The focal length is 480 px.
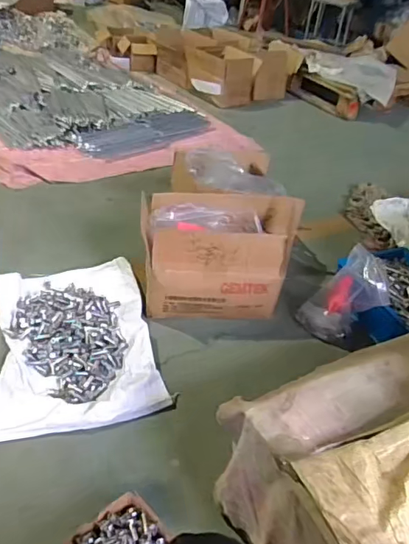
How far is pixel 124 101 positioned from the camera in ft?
8.46

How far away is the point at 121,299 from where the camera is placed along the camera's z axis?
133.4 centimetres

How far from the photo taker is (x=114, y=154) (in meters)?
2.22

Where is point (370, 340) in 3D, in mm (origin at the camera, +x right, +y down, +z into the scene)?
(468, 192, 1355)

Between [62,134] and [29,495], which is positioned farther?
[62,134]

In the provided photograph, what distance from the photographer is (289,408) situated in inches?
28.27

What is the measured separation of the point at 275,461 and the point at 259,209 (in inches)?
33.80

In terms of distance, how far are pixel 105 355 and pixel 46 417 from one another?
0.639ft

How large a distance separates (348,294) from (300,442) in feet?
2.09

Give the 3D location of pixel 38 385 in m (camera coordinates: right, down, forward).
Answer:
(-0.369, 0.252, 1.093)

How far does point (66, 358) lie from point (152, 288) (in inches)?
10.60

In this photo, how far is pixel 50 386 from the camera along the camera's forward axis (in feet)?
3.58

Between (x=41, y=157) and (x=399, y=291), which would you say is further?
(x=41, y=157)

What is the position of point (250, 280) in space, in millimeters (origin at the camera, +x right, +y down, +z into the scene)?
(122, 21, 1262)

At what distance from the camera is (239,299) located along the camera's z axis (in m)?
1.28

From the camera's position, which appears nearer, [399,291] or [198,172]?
[399,291]

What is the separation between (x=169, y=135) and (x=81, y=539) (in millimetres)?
1950

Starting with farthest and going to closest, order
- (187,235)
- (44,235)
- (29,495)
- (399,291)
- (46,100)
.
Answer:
1. (46,100)
2. (44,235)
3. (399,291)
4. (187,235)
5. (29,495)

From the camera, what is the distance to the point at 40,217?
172.6cm

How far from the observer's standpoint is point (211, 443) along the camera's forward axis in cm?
102.5

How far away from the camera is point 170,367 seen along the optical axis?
1132 millimetres

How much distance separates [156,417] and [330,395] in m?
0.44

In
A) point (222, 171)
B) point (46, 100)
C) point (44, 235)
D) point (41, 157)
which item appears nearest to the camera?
point (222, 171)
